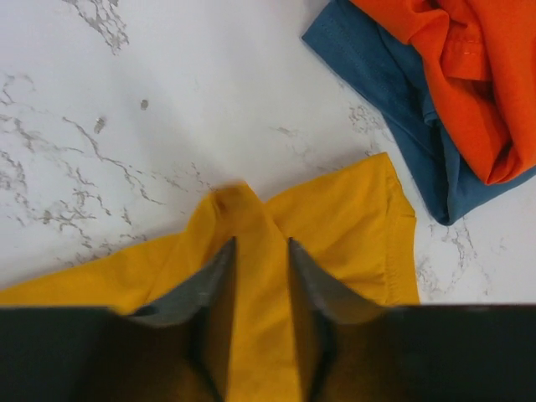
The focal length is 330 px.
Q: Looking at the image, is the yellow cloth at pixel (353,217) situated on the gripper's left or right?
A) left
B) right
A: B
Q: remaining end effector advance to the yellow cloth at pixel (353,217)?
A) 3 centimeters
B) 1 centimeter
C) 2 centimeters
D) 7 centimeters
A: A
